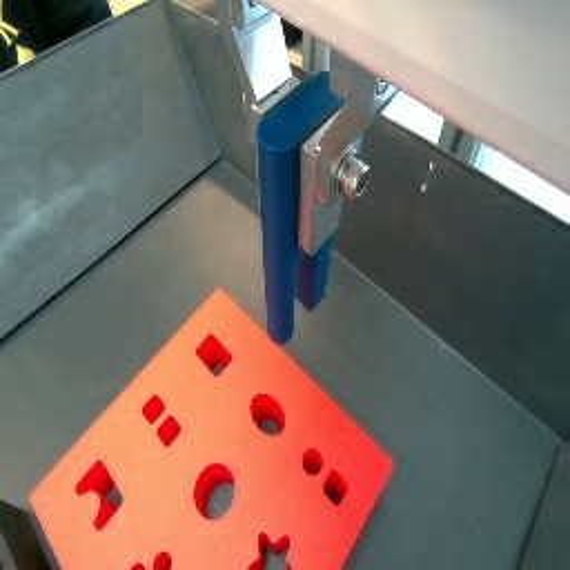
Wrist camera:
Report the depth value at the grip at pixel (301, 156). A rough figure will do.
about 12 centimetres

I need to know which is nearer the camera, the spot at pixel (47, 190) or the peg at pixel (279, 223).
the peg at pixel (279, 223)

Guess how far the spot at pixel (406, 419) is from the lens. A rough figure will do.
about 37 centimetres

